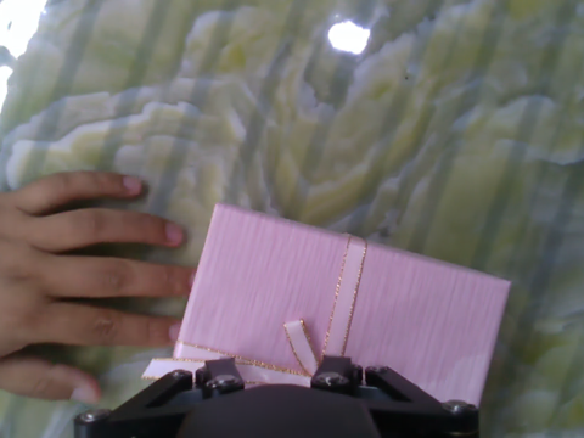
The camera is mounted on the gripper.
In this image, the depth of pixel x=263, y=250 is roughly 26.3 cm.
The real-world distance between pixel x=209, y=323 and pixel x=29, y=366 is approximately 11.5 cm.
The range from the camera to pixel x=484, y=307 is 26.3 cm.
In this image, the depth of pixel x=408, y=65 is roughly 34.4 cm.
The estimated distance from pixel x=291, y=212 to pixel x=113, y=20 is 16.2 cm.
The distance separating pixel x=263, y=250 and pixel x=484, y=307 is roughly 10.9 cm.
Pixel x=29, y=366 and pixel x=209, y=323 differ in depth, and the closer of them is pixel x=209, y=323.
